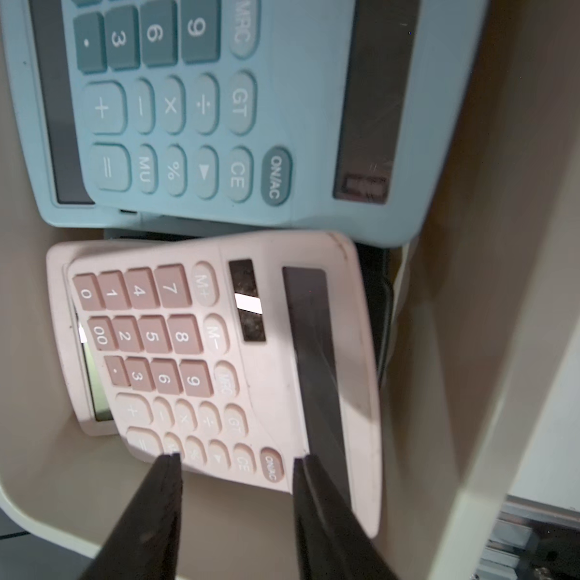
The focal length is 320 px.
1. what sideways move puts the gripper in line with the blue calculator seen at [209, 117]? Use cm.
1.3 centimeters to the left.
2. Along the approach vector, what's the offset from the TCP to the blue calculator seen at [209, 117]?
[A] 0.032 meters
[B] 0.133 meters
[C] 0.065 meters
[C]
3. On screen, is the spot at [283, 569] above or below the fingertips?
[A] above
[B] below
[B]
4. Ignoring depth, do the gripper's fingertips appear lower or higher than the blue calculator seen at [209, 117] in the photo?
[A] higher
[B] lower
[B]
